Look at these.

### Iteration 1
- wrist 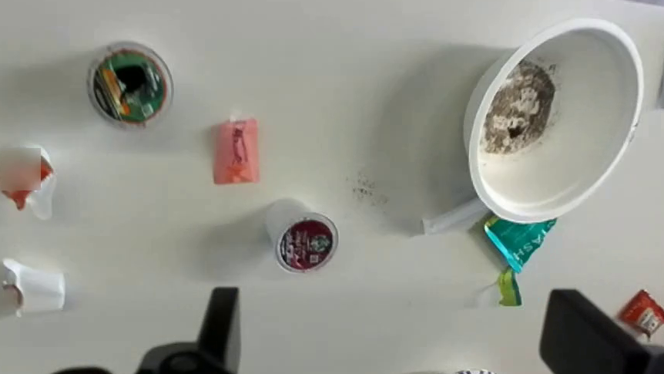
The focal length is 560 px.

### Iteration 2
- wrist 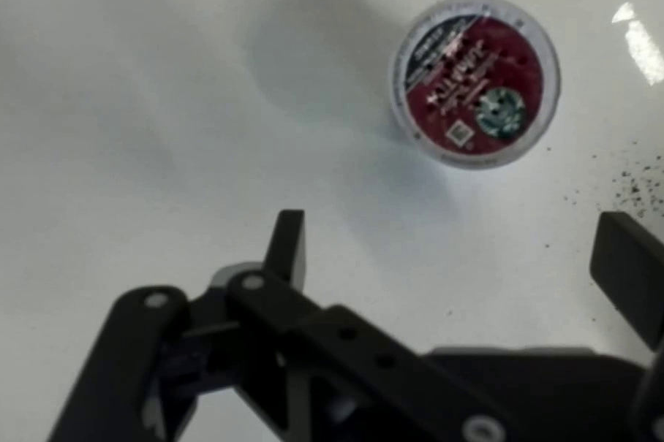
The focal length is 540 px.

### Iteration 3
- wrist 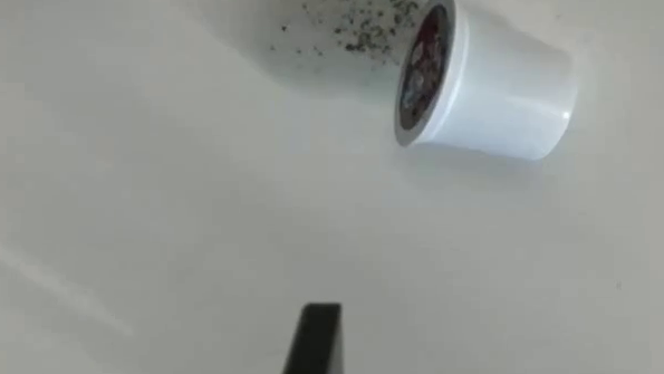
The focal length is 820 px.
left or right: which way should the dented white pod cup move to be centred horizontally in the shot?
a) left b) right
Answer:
a
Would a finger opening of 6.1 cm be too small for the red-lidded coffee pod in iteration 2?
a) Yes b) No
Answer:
b
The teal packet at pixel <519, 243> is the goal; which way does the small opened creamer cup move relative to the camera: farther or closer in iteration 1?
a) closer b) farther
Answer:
b
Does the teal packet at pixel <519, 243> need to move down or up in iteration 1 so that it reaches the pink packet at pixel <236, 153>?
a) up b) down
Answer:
a
